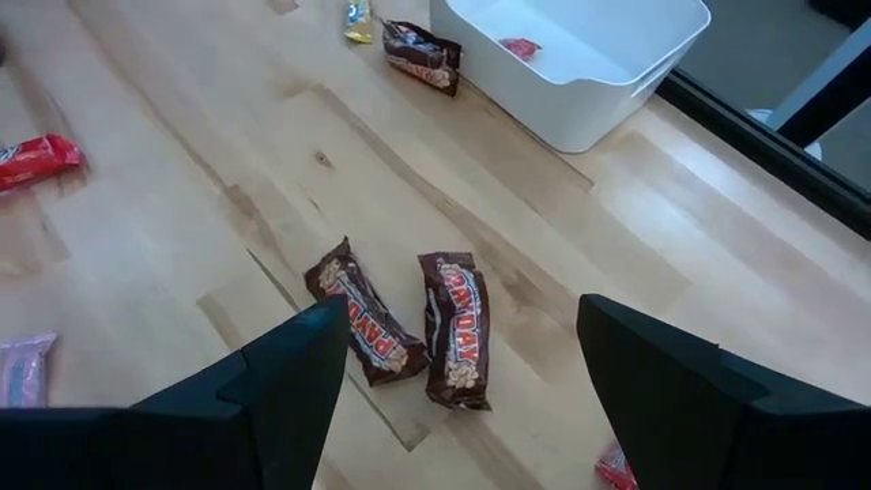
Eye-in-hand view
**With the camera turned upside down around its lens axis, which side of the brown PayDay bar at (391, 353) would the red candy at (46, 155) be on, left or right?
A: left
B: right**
B

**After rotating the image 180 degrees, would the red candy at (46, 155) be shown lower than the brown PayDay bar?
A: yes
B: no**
A

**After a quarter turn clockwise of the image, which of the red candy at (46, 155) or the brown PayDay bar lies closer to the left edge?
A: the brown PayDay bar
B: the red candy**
A

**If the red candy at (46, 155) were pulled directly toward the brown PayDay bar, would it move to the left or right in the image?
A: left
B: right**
B

